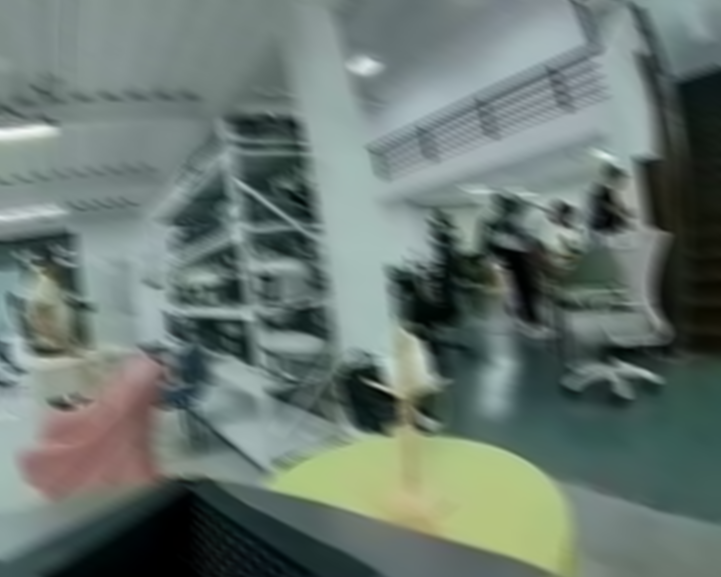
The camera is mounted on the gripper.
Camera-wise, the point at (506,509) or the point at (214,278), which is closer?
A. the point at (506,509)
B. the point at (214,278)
A
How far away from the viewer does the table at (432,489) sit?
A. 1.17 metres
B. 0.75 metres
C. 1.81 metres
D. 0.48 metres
B
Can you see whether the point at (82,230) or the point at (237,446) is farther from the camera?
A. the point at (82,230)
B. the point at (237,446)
A
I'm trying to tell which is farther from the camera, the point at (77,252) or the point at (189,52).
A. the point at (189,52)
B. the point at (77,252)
B
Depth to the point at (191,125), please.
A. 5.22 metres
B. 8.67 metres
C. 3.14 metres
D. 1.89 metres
C
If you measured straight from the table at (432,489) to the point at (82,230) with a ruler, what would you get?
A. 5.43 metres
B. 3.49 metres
A
